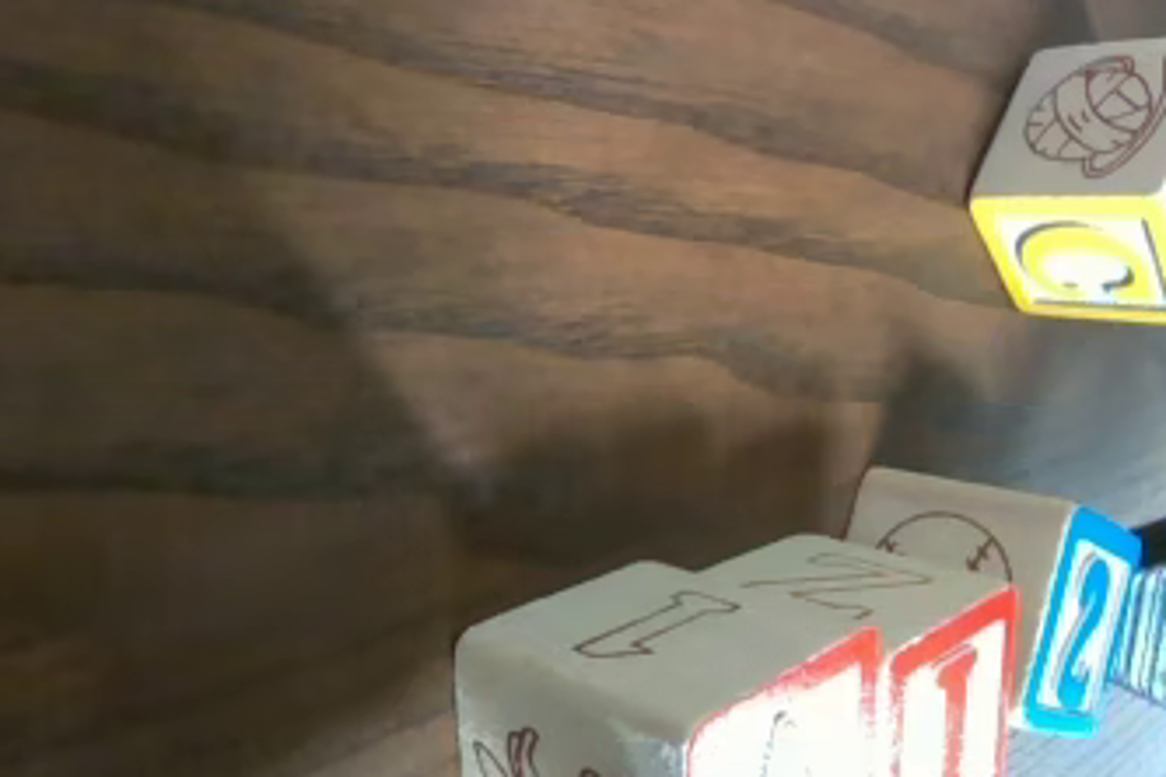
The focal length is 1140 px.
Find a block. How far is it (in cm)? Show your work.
Position in the image: (1115, 180)
Endpoints: (1115, 43), (1115, 320)
Size in pixels = 320 - 43 = 277 px
Physical size ≈ 4.1 cm
Depth = focal length · physical size / size in pixels = 1140 · 4.1 / 277 = 16.9 cm
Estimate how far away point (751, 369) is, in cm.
14.1
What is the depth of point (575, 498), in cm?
12.3
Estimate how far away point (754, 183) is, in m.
0.136
